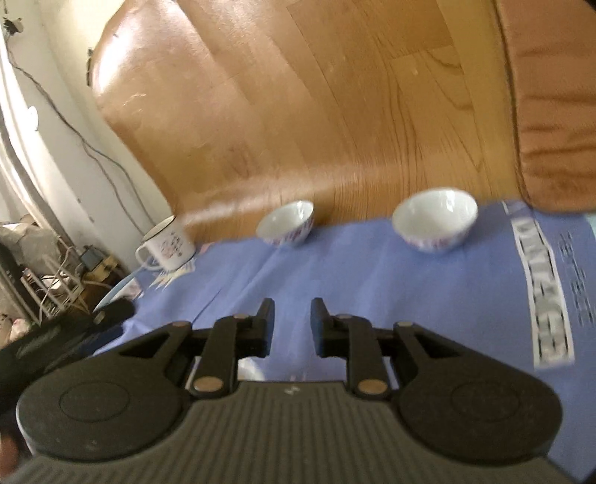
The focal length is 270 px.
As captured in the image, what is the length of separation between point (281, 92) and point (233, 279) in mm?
277

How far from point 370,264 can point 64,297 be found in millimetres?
803

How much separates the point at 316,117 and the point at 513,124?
27.4cm

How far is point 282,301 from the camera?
0.300m

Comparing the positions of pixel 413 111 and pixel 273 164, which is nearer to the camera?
pixel 413 111

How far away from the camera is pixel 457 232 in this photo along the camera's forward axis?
21.4 cm

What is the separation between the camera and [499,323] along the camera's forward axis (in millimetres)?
155

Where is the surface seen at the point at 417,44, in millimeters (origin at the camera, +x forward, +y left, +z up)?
(241, -152, 229)

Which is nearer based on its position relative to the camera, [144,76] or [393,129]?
[393,129]

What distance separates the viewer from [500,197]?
0.268 m

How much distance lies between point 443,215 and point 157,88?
1.662 feet

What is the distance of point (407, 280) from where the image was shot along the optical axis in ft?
0.790

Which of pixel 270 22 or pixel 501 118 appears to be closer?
pixel 501 118

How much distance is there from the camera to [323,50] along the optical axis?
0.964 ft

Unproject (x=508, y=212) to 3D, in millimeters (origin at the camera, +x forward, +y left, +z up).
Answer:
(236, -244, 30)

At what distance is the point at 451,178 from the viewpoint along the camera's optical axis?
0.315 m

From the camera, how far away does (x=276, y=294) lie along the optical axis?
0.315 metres

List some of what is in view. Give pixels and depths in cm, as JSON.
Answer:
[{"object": "bigger bowl", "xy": [436, 220], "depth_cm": 26.6}]
